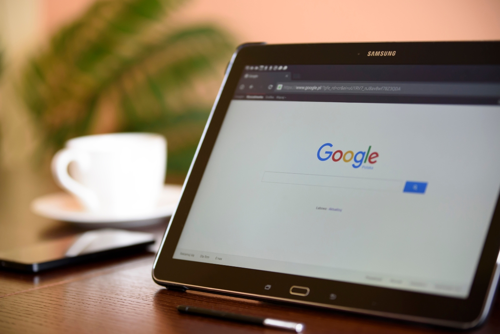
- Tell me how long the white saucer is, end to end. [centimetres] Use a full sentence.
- Tip to tip, the white saucer measures about 14.2 centimetres.
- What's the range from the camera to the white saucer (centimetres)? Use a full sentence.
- The z-distance from the camera to the white saucer is 67.4 centimetres.
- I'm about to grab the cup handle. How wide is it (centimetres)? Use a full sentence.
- The cup handle has a width of 3.6 centimetres.
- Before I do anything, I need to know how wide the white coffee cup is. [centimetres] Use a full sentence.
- To fit around the white coffee cup, the fingers should spread 11.3 centimetres.
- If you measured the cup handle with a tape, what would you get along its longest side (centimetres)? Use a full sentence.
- Based on the photo, the length of the cup handle is estimated at 6.8 centimetres.
